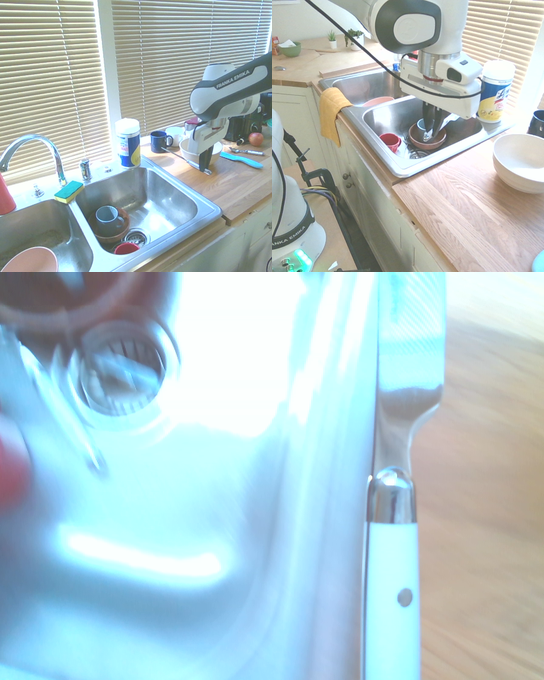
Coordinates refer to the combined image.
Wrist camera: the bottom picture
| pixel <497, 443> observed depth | 248 mm |
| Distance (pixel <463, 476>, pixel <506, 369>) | 55 mm |
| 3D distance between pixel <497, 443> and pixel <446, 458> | 24 mm |
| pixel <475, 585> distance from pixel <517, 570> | 21 mm |
